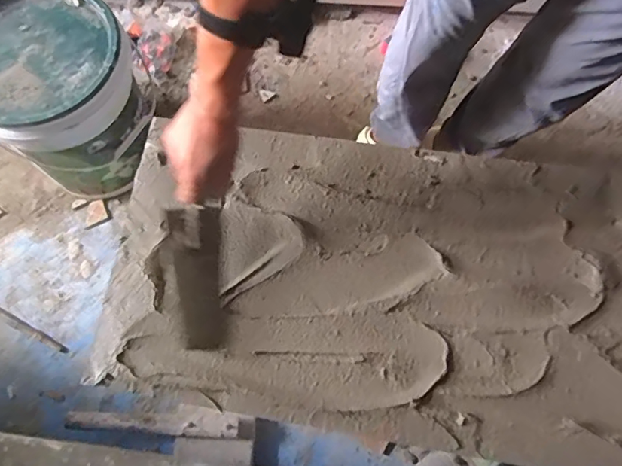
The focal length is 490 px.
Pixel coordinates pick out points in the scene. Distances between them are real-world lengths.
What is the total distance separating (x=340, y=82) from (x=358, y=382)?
84.8 cm

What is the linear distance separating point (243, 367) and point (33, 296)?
2.144 ft

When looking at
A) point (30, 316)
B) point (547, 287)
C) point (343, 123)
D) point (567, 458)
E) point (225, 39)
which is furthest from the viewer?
point (343, 123)

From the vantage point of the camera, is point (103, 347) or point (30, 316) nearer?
point (103, 347)

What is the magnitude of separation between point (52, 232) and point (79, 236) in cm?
6.7

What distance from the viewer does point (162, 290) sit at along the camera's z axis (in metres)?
0.663

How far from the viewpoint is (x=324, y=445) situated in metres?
1.002

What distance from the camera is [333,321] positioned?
66.2cm

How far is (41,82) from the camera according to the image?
795 mm

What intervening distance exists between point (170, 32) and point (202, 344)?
36.59 inches

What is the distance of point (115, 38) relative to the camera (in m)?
0.807

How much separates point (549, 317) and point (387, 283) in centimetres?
20.9

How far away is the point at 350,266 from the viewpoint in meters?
0.688

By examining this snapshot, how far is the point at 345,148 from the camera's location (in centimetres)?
74.1

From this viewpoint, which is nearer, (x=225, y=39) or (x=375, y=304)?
(x=225, y=39)

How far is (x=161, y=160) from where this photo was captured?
725 mm

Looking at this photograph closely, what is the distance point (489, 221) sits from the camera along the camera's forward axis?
0.715 meters

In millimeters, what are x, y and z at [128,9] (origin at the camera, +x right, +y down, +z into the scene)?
(-503, -615, 1281)

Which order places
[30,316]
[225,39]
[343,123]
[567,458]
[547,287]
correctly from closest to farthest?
[225,39], [567,458], [547,287], [30,316], [343,123]

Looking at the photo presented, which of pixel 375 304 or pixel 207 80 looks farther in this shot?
pixel 375 304

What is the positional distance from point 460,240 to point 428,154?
0.138 m

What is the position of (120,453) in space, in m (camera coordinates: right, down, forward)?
(-0.298, 0.341, 0.758)

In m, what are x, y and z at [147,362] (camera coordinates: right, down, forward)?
(-0.216, 0.168, 0.636)
